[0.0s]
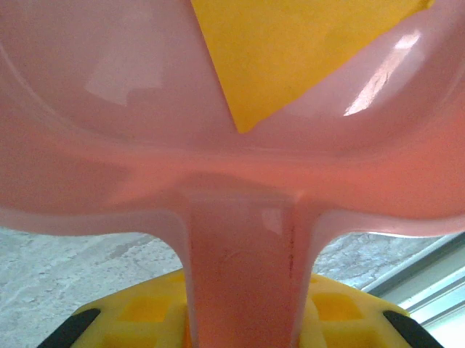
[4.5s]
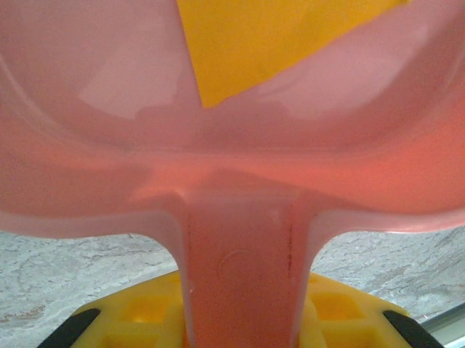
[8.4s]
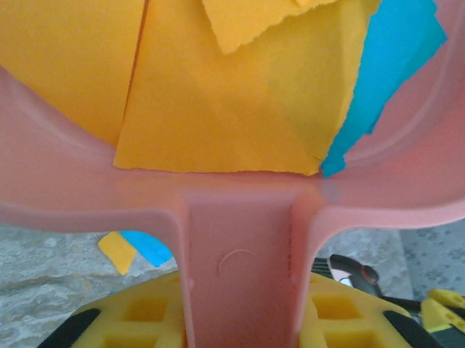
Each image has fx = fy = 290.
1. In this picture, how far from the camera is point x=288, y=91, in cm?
6.9
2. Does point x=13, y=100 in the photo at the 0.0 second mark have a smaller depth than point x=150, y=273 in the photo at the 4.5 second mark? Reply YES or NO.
YES
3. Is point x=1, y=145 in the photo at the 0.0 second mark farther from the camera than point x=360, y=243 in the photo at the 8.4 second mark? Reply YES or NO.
NO
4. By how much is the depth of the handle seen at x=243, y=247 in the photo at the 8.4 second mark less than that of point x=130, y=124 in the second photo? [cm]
2.4
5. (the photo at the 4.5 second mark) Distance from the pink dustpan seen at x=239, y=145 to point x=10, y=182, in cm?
5.6
